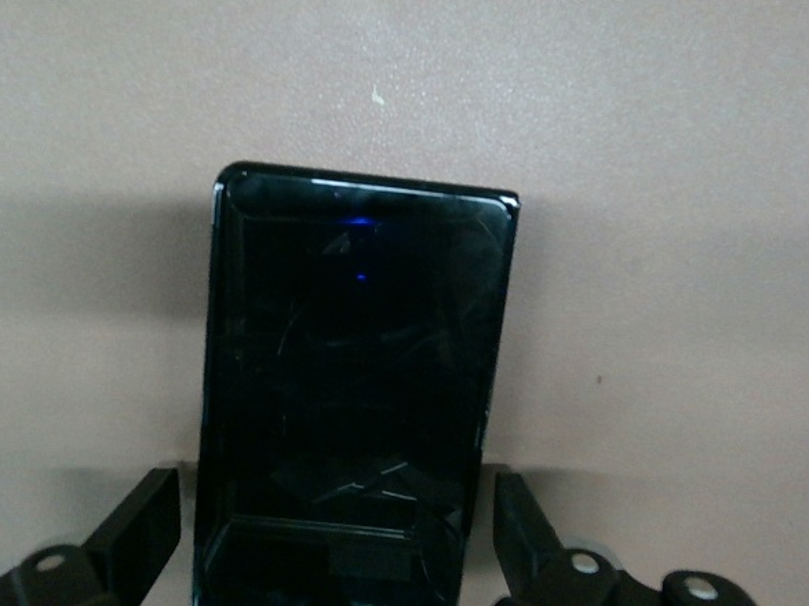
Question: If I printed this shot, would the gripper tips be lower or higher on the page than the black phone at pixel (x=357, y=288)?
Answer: Lower.

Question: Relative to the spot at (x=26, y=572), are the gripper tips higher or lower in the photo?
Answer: Higher.

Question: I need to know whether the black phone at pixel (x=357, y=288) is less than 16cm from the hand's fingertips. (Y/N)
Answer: Y.

